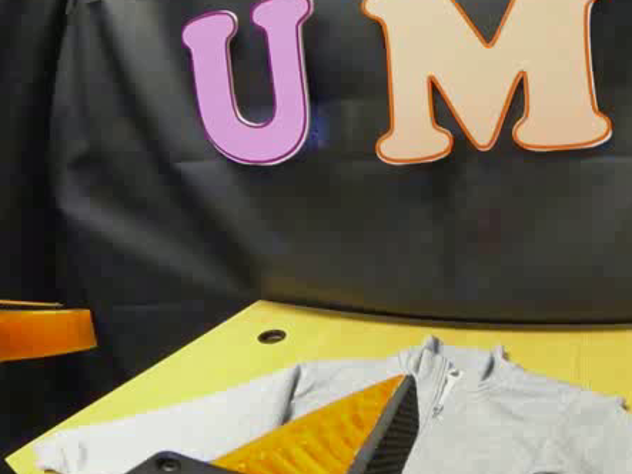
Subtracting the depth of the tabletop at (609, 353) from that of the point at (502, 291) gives 0.162m.
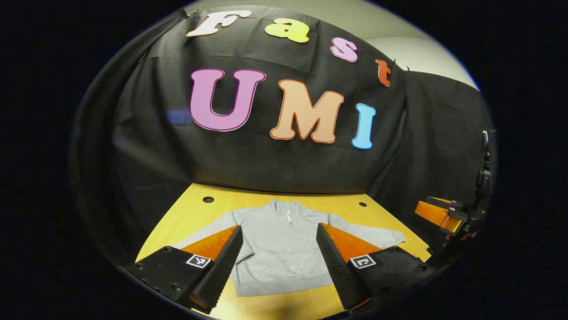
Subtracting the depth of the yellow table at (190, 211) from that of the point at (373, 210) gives 0.202m.
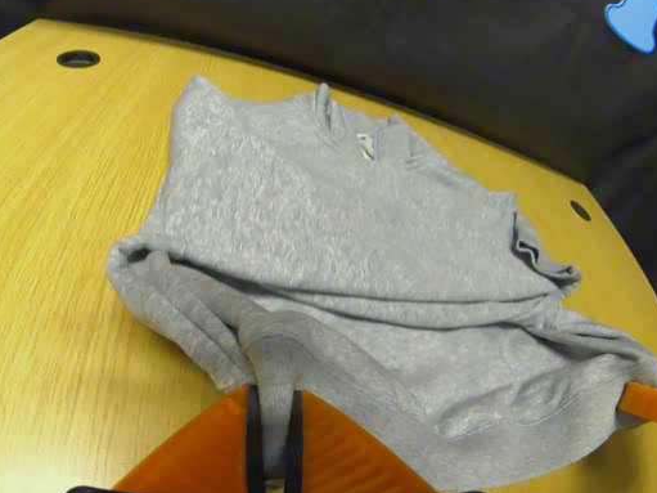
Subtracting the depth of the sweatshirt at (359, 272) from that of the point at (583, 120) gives 0.339m.
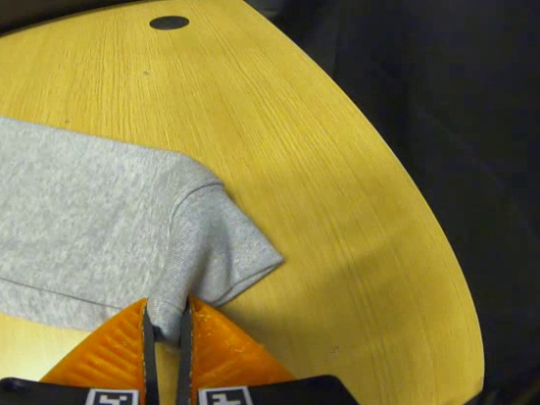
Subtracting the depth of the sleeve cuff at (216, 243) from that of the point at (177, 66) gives 0.112m.
